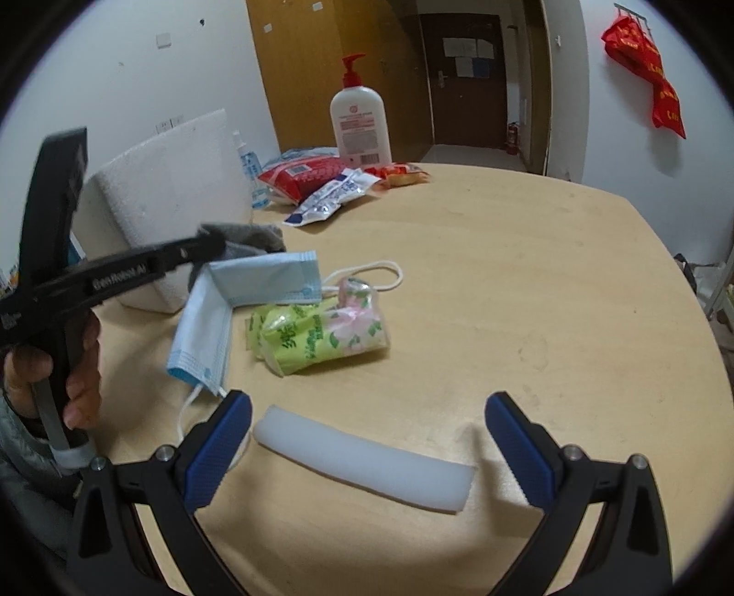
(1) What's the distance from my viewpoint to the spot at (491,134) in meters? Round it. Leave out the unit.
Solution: 3.0
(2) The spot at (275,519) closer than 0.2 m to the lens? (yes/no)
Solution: yes
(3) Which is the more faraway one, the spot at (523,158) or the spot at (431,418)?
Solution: spot at (523,158)
